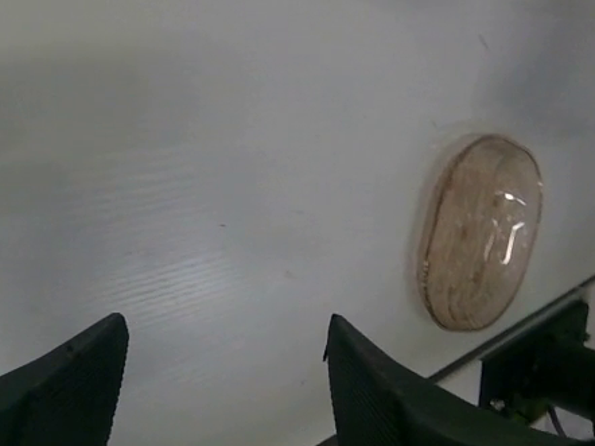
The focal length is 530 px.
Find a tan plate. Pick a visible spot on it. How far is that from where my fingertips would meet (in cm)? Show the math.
Where the fingertips would meet: pixel (223, 323), depth ≈ 14.9 cm
Tan plate: pixel (485, 205), depth ≈ 40.6 cm
Ahead = object depth − fingertip depth = 40.6 − 14.9 = 25.7 cm
Right of the fingertips ≈ 19.1 cm
Down from the fingertips ≈ -6.2 cm
Distance = √(ahead² + right² + down²) = √(25.7² + 19.1² + (-6.2)²) = 32.6 cm
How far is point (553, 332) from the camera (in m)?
0.510
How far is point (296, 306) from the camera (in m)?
0.311
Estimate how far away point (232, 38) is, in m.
0.246
